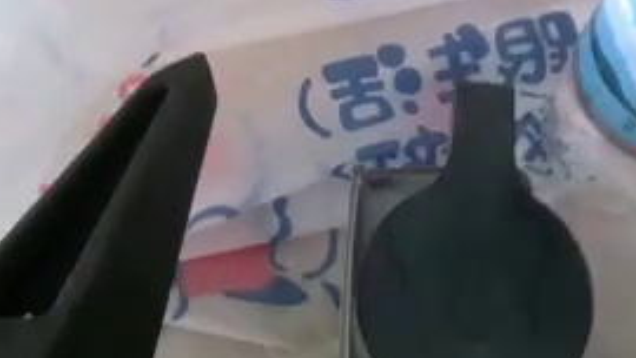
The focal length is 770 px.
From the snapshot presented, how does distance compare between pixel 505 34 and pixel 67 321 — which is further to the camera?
pixel 505 34

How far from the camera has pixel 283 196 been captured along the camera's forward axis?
23.6 cm

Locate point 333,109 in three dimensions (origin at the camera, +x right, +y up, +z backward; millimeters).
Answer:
(6, 22, -240)

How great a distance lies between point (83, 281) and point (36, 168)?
14.6 centimetres

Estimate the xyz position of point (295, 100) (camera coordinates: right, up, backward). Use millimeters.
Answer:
(-6, 25, -240)

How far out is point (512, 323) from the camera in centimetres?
9.6

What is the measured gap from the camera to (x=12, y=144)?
21.4 cm

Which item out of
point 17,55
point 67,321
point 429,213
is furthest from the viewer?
point 17,55

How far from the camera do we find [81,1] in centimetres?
21.0

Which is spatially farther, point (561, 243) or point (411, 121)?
point (411, 121)

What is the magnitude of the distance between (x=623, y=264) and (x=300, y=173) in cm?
10.4

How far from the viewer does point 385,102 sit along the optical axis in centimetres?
24.2

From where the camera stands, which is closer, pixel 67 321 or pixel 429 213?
pixel 67 321

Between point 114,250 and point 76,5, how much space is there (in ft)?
0.455

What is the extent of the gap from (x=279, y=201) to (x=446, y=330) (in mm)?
143

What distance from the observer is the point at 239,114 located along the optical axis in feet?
0.782

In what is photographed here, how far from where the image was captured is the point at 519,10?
0.247 metres

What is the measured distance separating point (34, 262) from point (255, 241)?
0.151 meters

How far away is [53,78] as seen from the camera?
0.703 ft

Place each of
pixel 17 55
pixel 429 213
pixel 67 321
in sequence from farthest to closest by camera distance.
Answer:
pixel 17 55 → pixel 429 213 → pixel 67 321

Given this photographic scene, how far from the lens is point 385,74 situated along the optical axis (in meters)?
0.244

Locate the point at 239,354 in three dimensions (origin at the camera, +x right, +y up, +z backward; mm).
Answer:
(-21, -50, -232)
